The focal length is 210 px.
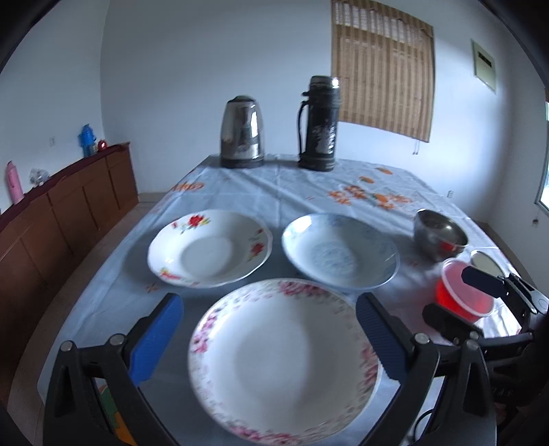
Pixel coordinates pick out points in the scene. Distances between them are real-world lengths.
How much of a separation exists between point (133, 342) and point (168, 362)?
0.463 feet

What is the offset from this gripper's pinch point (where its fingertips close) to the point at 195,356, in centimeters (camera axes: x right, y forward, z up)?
(-6.3, 2.3, -7.1)

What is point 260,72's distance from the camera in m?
1.45

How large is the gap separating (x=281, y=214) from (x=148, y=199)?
2.39m

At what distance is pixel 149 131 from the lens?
70.35 inches

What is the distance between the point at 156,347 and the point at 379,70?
7.558ft

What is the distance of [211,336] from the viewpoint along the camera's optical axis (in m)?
0.18

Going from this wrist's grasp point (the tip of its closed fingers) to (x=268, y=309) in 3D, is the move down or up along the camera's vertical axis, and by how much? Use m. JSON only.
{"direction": "down", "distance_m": 0.047}

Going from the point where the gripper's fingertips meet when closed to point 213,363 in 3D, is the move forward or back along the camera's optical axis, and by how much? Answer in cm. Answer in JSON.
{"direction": "forward", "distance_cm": 3.1}

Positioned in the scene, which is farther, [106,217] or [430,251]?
[106,217]

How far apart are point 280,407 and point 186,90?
2227 millimetres

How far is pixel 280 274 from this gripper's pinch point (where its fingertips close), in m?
0.15

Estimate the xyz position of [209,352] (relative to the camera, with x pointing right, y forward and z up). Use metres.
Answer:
(-0.055, 0.169, -0.110)

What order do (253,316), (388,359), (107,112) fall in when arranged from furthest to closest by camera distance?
(107,112), (253,316), (388,359)

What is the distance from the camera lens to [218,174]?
2.015 feet

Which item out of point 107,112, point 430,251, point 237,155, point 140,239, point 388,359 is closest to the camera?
point 388,359

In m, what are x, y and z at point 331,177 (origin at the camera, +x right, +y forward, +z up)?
(0.197, 0.613, 0.177)

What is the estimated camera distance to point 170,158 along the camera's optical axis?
6.425ft

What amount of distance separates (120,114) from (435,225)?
2.77 metres

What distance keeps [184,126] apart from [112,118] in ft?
3.44

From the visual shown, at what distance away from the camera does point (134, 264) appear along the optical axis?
0.28 metres

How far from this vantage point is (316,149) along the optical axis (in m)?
0.63

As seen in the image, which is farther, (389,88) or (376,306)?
(389,88)

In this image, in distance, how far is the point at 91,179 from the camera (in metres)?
1.39

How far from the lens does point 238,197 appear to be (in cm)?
47.7

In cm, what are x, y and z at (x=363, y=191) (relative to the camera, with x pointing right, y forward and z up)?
(26.6, 53.8, 12.0)

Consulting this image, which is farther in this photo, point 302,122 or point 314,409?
point 302,122
